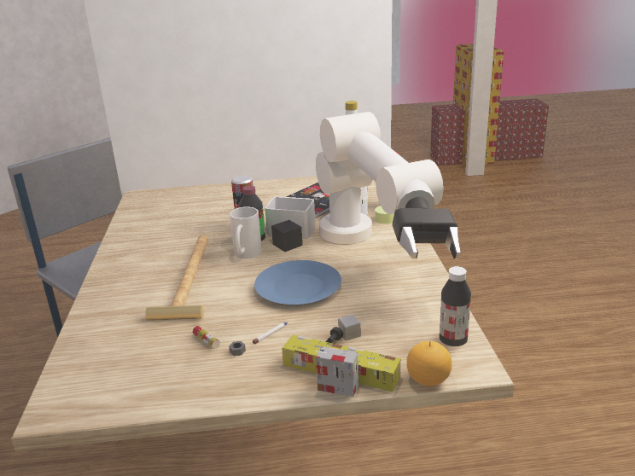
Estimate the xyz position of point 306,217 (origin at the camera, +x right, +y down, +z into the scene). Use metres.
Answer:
(-0.026, -0.051, 1.531)

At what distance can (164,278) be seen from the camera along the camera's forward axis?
1.408 metres

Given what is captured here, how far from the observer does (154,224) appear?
1.669 meters

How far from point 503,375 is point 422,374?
152 millimetres

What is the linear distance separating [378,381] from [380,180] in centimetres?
46.2

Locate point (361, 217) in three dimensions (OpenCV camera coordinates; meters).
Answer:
(0.110, -0.050, 1.567)

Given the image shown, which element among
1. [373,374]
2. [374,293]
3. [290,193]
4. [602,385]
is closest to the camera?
[373,374]

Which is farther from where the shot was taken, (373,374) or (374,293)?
(374,293)

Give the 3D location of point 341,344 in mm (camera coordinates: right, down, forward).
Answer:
(45, 196, 1159)

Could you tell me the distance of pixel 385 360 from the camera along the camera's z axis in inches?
41.28

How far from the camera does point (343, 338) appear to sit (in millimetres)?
1172

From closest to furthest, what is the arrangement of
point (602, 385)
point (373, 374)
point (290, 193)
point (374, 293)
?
point (373, 374)
point (374, 293)
point (290, 193)
point (602, 385)

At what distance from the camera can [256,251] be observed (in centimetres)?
147.6

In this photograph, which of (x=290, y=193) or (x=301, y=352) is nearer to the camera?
(x=301, y=352)

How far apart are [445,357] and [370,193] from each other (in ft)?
2.783

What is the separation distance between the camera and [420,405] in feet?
3.406

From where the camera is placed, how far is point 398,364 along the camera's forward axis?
1.039 m

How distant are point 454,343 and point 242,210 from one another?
609mm

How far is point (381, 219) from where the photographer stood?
1.609 metres

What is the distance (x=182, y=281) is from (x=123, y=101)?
2.304ft

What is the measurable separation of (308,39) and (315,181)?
1.350ft

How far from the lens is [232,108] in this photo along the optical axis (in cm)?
182.1
